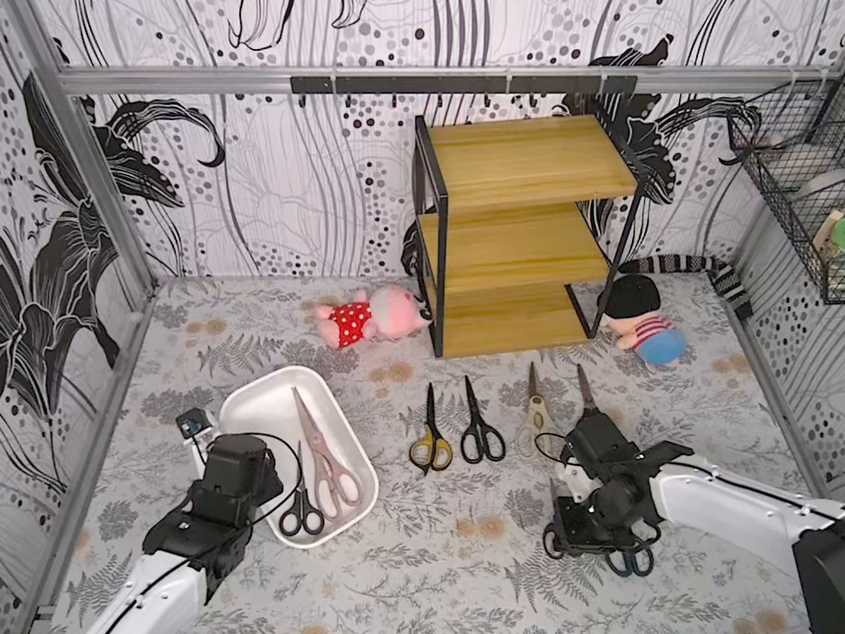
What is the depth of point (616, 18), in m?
0.893
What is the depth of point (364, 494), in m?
0.941
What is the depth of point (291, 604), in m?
0.848
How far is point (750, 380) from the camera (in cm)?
108.2
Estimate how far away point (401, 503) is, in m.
0.937
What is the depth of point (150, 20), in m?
0.884
